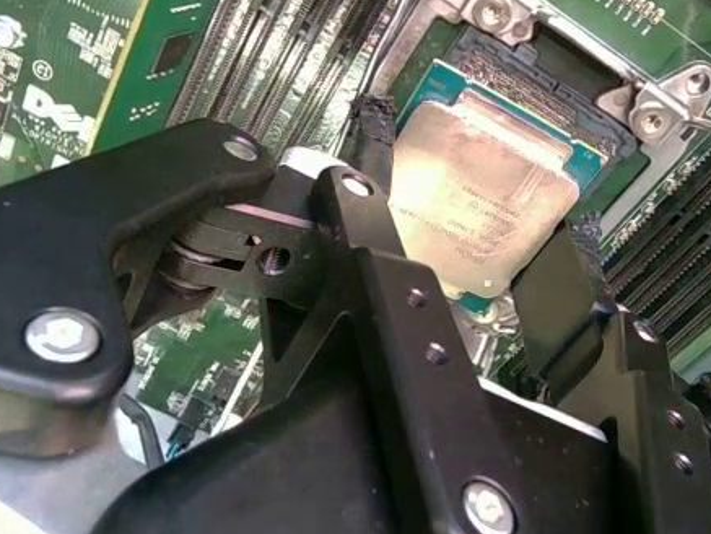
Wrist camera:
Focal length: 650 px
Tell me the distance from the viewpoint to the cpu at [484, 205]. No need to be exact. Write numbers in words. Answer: one hundred forty-four millimetres
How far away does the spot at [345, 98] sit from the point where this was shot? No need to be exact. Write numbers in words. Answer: one hundred sixty millimetres
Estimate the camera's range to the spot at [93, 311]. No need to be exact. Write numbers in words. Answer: sixty-eight millimetres
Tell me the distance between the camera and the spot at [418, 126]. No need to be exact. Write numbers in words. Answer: one hundred thirty-five millimetres
